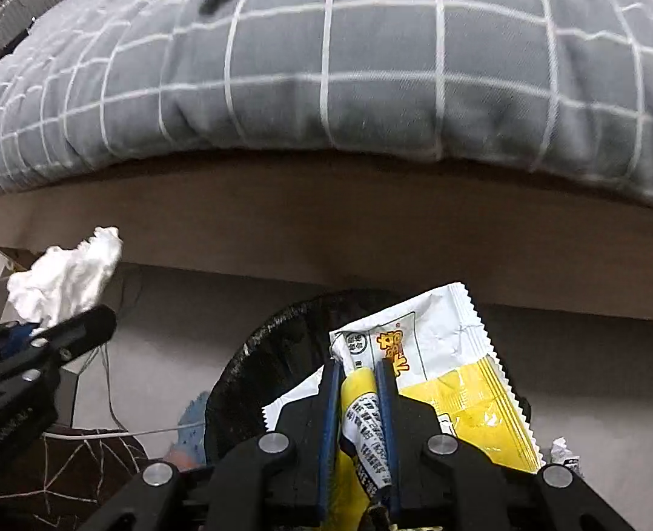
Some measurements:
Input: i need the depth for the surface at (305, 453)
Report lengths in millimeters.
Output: The surface at (305, 453) sits about 75 millimetres away.
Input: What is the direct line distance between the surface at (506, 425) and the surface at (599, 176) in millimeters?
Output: I get 124 millimetres.
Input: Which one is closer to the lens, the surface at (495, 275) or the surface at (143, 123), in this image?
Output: The surface at (143, 123) is closer.
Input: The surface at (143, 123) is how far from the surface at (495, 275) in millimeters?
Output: My estimate is 274 millimetres.
